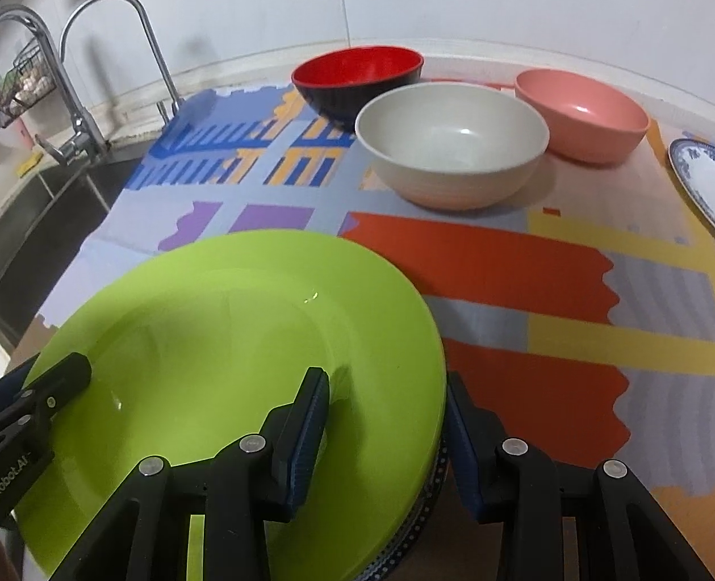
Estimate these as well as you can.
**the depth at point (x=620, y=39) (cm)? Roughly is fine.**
23 centimetres.

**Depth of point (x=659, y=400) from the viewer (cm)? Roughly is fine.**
13 centimetres.

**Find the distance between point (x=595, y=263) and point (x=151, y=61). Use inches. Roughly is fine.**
26 inches.

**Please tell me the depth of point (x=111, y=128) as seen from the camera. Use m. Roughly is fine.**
0.53 metres.

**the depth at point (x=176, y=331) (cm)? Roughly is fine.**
17 centimetres.

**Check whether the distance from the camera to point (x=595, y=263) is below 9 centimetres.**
No.

